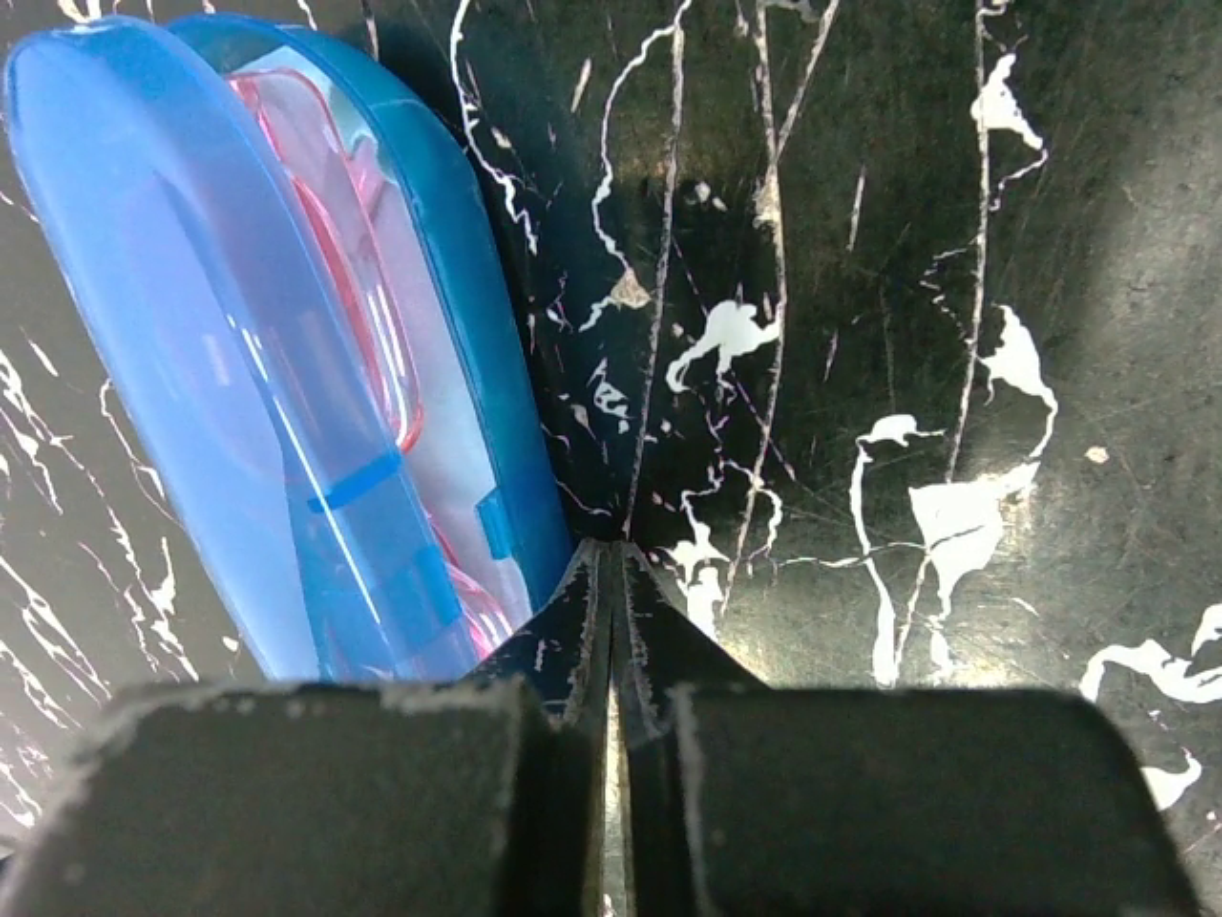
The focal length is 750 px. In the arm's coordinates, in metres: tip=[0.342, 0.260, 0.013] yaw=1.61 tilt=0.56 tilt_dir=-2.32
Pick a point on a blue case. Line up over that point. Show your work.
Blue case: at (172, 344)
Spot straight below the gripper: (617, 554)
Error right in the picture ≈ -0.043 m
Error up in the picture ≈ 0.056 m
Picture right, in the arm's axes = (cos(yaw), sin(yaw)) = (cos(1.61), sin(1.61)) = (-0.039, 0.999)
Picture up, in the arm's axes = (-sin(yaw), cos(yaw)) = (-0.999, -0.039)
Move = error right × picture right + error up × picture up = -0.043 × (-0.039, 0.999) + 0.056 × (-0.999, -0.039) = (-0.054, -0.045) m
Target = tip + move = (0.342, 0.260) + (-0.054, -0.045) = (0.288, 0.215) m
Length of the move = √((-0.054)² + (-0.045)²) = 0.070 m
Lined up before moving (within 0.02 m)? 0.070 ≥ 0.02, so no
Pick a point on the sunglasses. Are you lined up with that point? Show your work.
Sunglasses: at (363, 344)
Spot straight below the gripper: (617, 554)
Error right in the picture ≈ -0.021 m
Error up in the picture ≈ 0.054 m
Picture right, in the arm's axes = (cos(yaw), sin(yaw)) = (cos(1.61), sin(1.61)) = (-0.039, 0.999)
Picture up, in the arm's axes = (-sin(yaw), cos(yaw)) = (-0.999, -0.039)
Move = error right × picture right + error up × picture up = -0.021 × (-0.039, 0.999) + 0.054 × (-0.999, -0.039) = (-0.053, -0.023) m
Target = tip + move = (0.342, 0.260) + (-0.053, -0.023) = (0.289, 0.237) m
Length of the move = √((-0.053)² + (-0.023)²) = 0.058 m
Lined up (within 0.02 m)? 0.058 ≥ 0.02, so no
